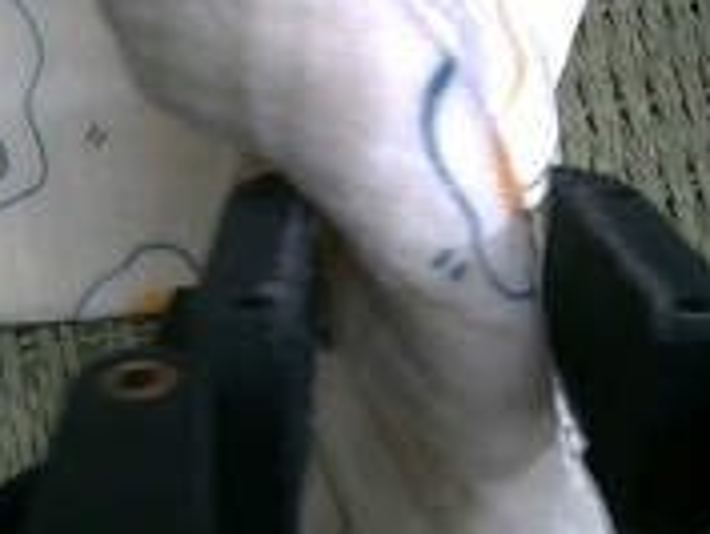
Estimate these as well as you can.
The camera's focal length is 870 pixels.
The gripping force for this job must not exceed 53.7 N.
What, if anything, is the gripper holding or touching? A bunched white printed cloth
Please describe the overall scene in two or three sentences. Two black gripper jaws are positioned on either side of a bunched section of white cloth printed with dark wavy lines, small dashes and orange patches. More white fabric with a similar print lies flat at the left. Beneath it is a greyish-green surface with a woven texture.
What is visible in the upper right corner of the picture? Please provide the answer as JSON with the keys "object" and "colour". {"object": "woven-textured surface", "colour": "greyish green"}
Estimate the distance from the camera to the surface at column 627, row 303. (Unit: millimeters) Answer in JSON. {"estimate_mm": 82}
Range to the white printed cloth located at column 306, row 6, in millimeters? Answer in JSON. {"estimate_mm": 90}
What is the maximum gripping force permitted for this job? 53.7 N
Give me the range from the camera to the surface at column 166, row 22. (Unit: millimeters) Answer in JSON. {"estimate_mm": 93}
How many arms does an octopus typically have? Eight arms
